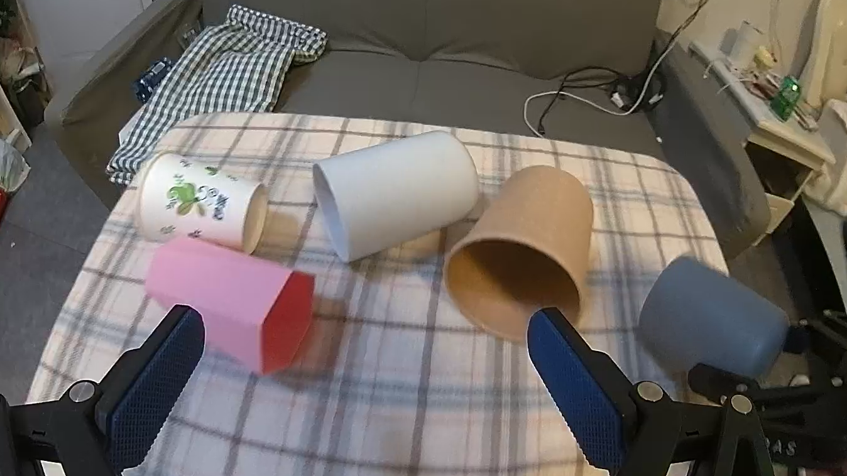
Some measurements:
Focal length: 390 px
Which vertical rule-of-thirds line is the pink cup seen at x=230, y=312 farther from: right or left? right
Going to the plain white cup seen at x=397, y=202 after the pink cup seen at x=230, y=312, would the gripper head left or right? right
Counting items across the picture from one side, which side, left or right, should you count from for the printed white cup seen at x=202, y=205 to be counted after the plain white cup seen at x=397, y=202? right
